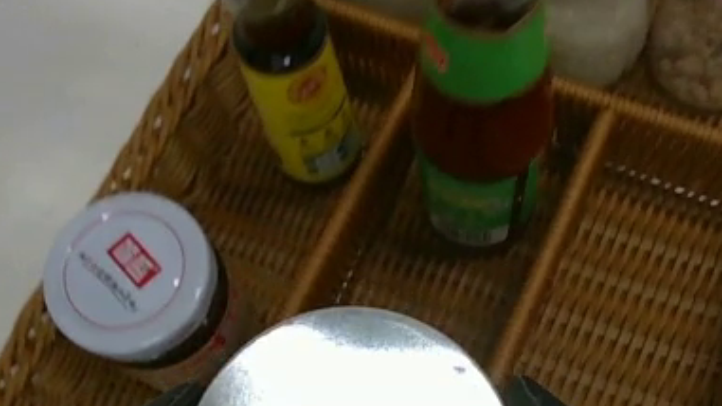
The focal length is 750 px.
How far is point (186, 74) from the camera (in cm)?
34.3
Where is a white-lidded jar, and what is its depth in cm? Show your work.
Pixel: (139, 293)
Endpoints: (90, 350), (205, 235)
Size in pixels = sqrt((205 - 90)^2 + (350 - 235)^2) = 163 px
Actual size ≈ 5.7 cm
Distance = focal length * actual size / size in pixels = 750 * 5.7 / 163 = 26.2 cm
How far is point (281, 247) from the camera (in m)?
0.369
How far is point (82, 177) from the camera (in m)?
0.402
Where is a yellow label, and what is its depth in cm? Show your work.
Pixel: (304, 105)
Endpoints: (265, 128), (349, 103)
Size in pixels = sqrt((349 - 265)^2 + (128 - 103)^2) = 88 px
Actual size ≈ 3.7 cm
Distance = focal length * actual size / size in pixels = 750 * 3.7 / 88 = 31.5 cm
